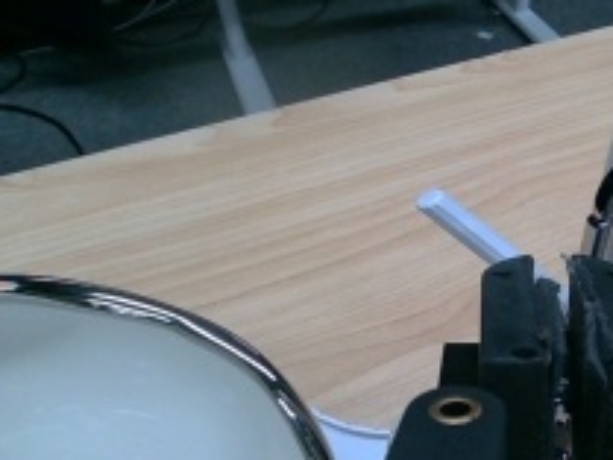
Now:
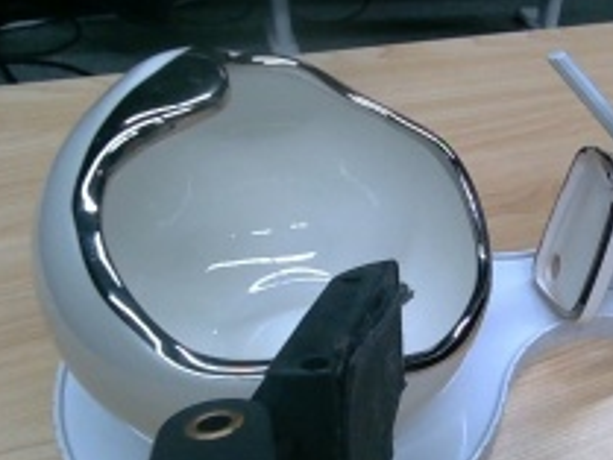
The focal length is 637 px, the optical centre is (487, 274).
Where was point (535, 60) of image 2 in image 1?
[470, 103]
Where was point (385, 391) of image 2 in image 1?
on the gripper
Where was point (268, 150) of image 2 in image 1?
[4, 390]
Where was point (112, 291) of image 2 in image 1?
out of view
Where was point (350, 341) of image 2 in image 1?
on the gripper
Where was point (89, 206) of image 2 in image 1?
out of view
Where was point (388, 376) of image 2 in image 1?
on the gripper
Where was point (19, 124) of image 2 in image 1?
out of view
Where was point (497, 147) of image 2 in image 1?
[418, 240]
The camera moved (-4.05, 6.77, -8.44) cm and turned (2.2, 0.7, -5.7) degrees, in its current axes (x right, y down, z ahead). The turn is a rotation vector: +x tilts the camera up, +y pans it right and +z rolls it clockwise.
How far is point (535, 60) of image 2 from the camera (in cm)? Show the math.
Match in image 1: (470, 103)
Lens distortion: small
Without the rotation = (470, 103) rotated by (-2.2, -0.7, 5.7) degrees = (478, 128)
Disparity in y = 128 - 60 = 68 px
Pixels from centre = 128 - 274 = -146 px
Depth = (focal length * move down - pixels from centre * move ahead) / disparity = (637 * 6.77 - (-146) * (-8.44)) / 68 = (4312.49 - 1232.24) / 68 = 3080.25 / 68 = 45.3 cm
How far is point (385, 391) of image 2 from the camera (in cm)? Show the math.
Match in image 1: it moves with the camera, so can't triangulate
Estimated depth ~ 8.8 cm
